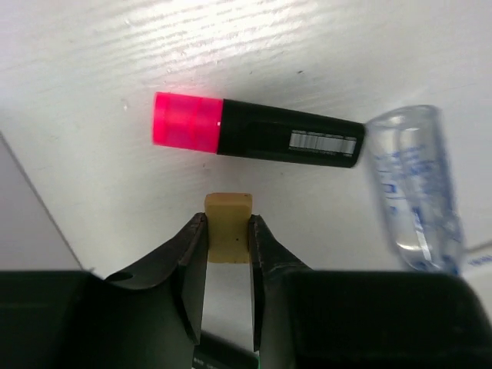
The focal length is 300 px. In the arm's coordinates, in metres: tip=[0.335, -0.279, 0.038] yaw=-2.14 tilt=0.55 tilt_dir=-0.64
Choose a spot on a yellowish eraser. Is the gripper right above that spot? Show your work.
Yellowish eraser: at (227, 211)
Where the gripper would land: (229, 221)
Offset right in the image ≈ -0.001 m
Offset up in the image ≈ 0.009 m
Image right, in the arm's axes = (cos(yaw), sin(yaw)) = (cos(-2.14), sin(-2.14)) = (-0.539, -0.842)
Image up, in the arm's axes = (-sin(yaw), cos(yaw)) = (0.842, -0.539)
Move = offset right × image right + offset up × image up = -0.001 × (-0.539, -0.842) + 0.009 × (0.842, -0.539) = (0.008, -0.004) m
New position = tip + move = (0.335, -0.279) + (0.008, -0.004) = (0.343, -0.283) m
Length of the move = √(0.008² + (-0.004)²) = 0.009 m
Lined up (within 0.02 m)? 0.009 < 0.02, so yes
